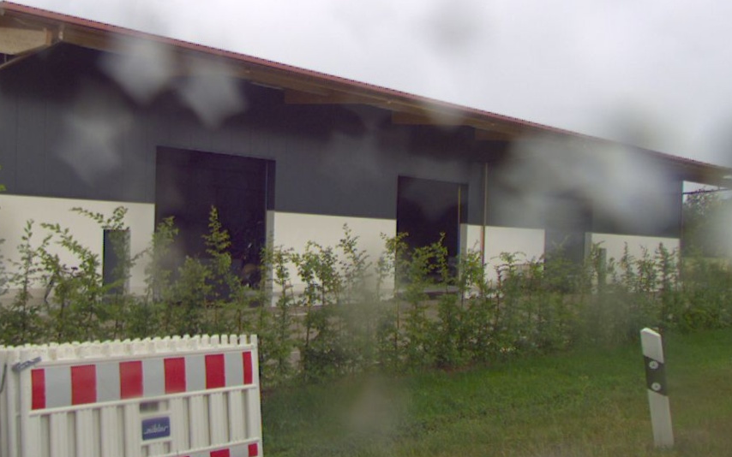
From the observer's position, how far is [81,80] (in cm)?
2604

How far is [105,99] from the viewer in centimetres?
2680

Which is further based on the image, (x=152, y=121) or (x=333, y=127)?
(x=333, y=127)

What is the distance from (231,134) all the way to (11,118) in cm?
913

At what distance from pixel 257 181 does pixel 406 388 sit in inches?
2100

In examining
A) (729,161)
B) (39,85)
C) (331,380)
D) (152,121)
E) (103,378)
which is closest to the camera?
(103,378)

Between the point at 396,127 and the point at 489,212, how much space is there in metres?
8.45

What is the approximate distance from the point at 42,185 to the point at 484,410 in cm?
1864

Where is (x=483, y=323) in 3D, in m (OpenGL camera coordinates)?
(1.70, -1.37, -13.38)

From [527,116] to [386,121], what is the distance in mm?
5815

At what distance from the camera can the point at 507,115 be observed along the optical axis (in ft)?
118

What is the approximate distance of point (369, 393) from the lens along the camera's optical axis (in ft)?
33.4

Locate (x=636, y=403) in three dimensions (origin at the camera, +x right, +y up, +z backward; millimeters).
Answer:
(2888, -1866, -10118)

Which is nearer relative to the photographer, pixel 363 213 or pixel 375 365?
pixel 375 365

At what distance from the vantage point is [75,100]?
84.9ft

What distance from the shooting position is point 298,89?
1307 inches

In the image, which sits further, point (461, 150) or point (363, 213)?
point (461, 150)

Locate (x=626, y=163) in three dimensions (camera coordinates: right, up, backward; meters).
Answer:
(15.89, 3.88, -58.36)

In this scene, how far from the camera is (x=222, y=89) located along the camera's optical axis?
101 feet

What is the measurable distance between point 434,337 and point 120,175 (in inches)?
702

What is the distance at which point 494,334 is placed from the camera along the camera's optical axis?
13564 mm

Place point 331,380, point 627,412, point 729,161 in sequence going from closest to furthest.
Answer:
1. point 627,412
2. point 331,380
3. point 729,161

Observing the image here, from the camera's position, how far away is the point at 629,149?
4763 centimetres
